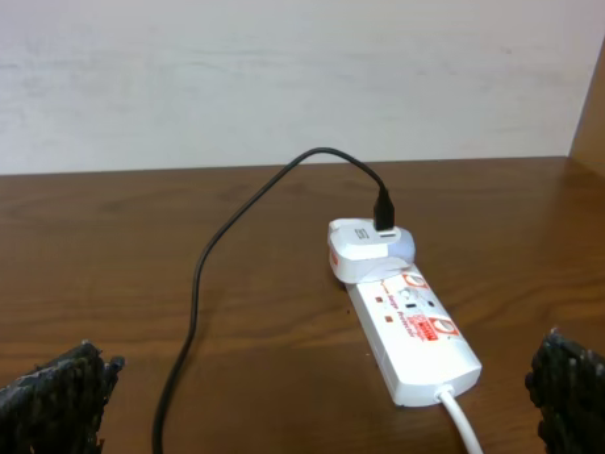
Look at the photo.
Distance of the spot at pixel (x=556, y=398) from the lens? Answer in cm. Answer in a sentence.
From the viewpoint of this photo, the spot at pixel (x=556, y=398) is 8.5 centimeters away.
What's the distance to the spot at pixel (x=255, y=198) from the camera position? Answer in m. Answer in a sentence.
Measured from the camera, the spot at pixel (x=255, y=198) is 0.513 meters away.
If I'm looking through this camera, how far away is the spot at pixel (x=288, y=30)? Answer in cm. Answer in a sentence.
From the lens, the spot at pixel (x=288, y=30) is about 53.4 centimeters away.
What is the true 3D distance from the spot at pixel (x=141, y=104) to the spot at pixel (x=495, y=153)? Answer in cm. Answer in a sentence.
The straight-line distance between the spot at pixel (x=141, y=104) and the spot at pixel (x=495, y=153) is 53.0 centimeters.
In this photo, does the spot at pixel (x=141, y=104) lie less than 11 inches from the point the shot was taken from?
No.
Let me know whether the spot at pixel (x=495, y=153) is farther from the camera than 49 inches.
No.
